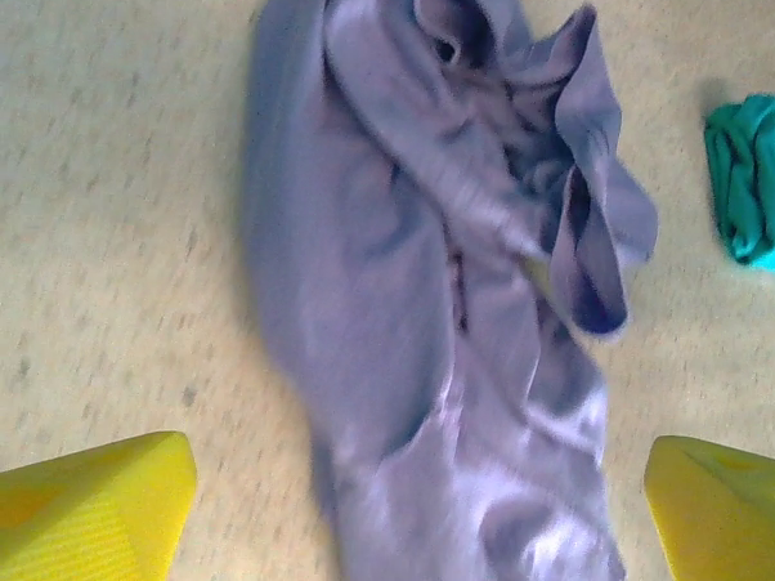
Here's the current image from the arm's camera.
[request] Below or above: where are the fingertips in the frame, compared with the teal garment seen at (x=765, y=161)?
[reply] below
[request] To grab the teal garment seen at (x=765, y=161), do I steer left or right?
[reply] right
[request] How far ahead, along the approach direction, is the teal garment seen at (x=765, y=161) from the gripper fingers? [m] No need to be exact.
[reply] 0.35
